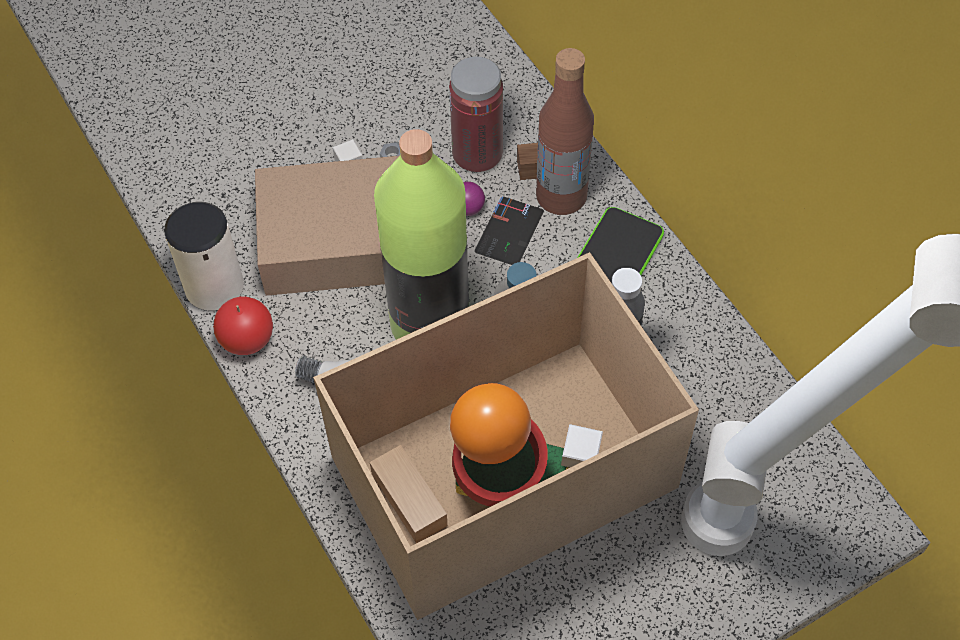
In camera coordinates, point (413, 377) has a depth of 4.6 ft.
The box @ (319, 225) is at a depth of 5.0 ft.
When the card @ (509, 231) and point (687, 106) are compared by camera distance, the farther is point (687, 106).
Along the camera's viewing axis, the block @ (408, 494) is 4.6 ft out.
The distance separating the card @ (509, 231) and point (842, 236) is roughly 3.5 ft.
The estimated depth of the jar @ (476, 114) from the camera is 5.1 ft.
